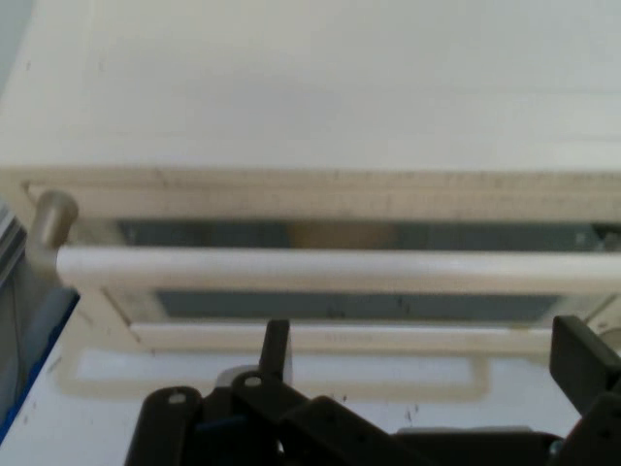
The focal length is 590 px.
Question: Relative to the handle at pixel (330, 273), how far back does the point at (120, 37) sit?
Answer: 5.4 centimeters.

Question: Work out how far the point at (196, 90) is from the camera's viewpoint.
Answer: 33.9 centimeters.

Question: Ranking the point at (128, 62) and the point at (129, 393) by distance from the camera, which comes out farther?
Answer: The point at (129, 393).

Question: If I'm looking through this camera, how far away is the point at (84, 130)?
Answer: 32.7 centimeters.

